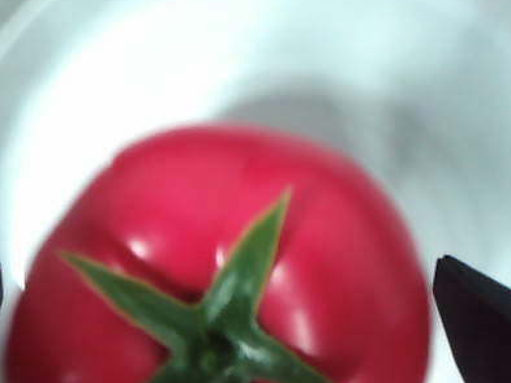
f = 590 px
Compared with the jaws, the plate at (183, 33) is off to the left.
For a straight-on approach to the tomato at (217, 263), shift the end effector 0.0 inches to the left and 0.6 inches up.
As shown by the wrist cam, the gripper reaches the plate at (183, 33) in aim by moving up.
